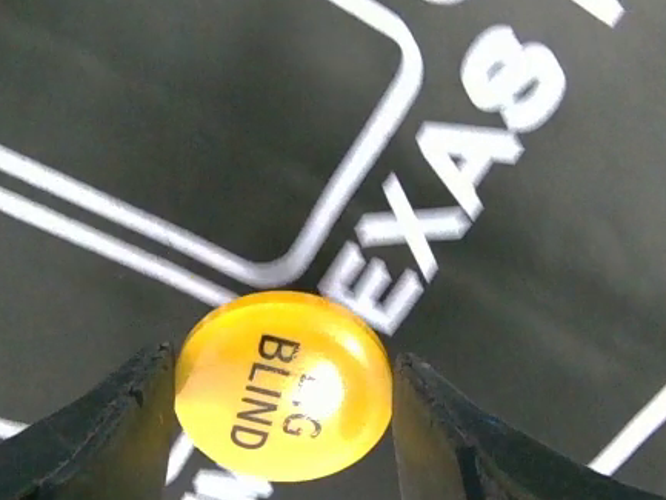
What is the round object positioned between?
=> It is between the two dark fingers of the gripper.
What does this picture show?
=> A gripper's two dark fingers are on either side of a shiny yellow disc marked "BIG BLIND", above a dark surface printed with white lines and letters.
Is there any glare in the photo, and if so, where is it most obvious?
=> Yes, a bright glare spot on the yellow disc washes out part of its lettering.
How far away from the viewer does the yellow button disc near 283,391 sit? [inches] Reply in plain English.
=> 5.6 inches, roughly.
